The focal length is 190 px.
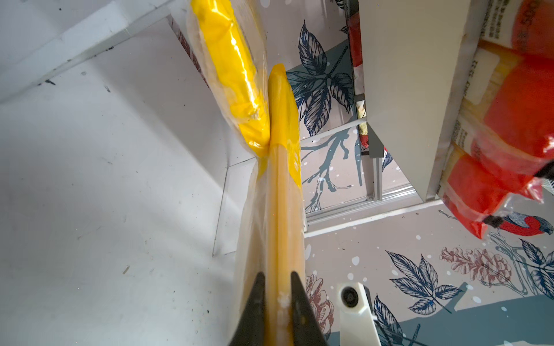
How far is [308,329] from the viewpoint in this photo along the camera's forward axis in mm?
62

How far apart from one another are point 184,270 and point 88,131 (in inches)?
7.38

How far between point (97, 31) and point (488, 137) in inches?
10.59

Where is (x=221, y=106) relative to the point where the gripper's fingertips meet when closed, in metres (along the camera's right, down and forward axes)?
(-0.031, -0.085, 0.020)

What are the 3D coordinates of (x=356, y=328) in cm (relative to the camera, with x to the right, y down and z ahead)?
(9.7, 17.8, 23.2)

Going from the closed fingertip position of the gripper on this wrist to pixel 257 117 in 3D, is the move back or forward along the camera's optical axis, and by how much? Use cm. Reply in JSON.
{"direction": "forward", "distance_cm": 2.3}

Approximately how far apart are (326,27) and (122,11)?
18.95 inches

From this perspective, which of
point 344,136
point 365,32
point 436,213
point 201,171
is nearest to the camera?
point 365,32

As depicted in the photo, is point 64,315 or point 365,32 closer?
point 64,315

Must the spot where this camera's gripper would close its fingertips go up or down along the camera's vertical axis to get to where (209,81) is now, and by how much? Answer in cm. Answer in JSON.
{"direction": "up", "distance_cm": 9.5}

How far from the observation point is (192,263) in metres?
0.277

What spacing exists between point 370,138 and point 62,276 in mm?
549

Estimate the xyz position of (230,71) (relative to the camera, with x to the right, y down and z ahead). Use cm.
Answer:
(-2.3, -4.7, 10.0)

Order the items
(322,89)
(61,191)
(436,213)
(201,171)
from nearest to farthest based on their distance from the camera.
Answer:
1. (61,191)
2. (201,171)
3. (322,89)
4. (436,213)

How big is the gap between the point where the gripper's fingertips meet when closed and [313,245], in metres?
0.870

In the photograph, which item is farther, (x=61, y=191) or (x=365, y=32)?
(x=365, y=32)

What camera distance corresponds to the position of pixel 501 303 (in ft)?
1.863

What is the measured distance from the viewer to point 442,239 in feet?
2.348

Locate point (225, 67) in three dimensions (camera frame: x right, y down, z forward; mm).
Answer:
(-26, -48, 99)

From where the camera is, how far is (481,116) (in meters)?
0.146

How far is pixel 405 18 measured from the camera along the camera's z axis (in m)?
0.186

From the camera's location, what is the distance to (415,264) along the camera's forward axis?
703mm

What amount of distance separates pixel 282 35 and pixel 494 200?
0.484 meters

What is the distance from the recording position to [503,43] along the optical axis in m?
0.120

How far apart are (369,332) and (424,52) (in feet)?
0.919

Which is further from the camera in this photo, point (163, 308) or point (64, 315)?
point (163, 308)

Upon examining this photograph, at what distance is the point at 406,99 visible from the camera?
0.740ft
